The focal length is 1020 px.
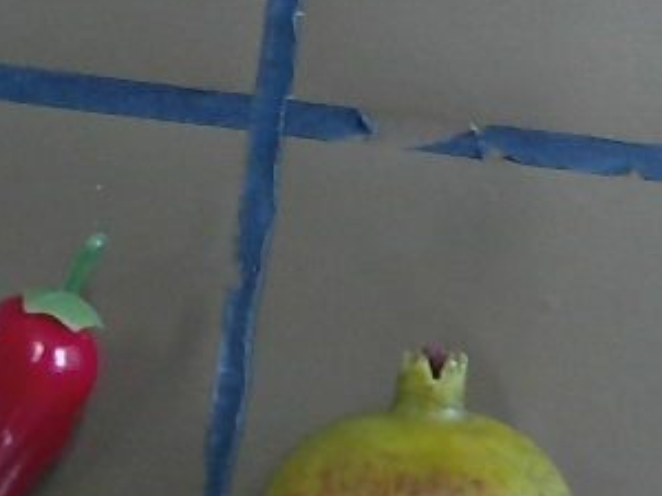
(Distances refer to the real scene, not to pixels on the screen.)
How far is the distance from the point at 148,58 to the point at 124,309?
69 millimetres

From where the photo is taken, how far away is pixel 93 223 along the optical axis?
0.924ft

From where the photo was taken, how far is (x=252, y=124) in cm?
28.0

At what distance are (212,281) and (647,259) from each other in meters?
0.12

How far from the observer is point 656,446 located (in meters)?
0.27

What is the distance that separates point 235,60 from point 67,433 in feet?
0.35

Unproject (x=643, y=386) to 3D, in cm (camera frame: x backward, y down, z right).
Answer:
(-27.0, 3.7, 8.3)

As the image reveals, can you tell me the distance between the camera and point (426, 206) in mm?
275

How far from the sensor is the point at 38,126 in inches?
11.18

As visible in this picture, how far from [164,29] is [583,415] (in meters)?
0.15

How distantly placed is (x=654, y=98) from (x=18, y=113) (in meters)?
0.17

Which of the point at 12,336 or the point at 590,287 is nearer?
the point at 12,336

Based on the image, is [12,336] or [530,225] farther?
[530,225]

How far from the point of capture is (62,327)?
0.25 meters

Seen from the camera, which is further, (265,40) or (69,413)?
(265,40)

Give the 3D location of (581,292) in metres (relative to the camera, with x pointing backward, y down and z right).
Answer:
(-0.272, 0.012, 0.067)

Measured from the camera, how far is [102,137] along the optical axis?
28.2 cm

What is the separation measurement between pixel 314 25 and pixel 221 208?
5.6 cm

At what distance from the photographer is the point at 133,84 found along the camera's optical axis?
11.12 inches

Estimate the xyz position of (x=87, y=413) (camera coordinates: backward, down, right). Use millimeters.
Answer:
(-280, 43, -64)

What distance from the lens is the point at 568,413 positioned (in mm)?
271
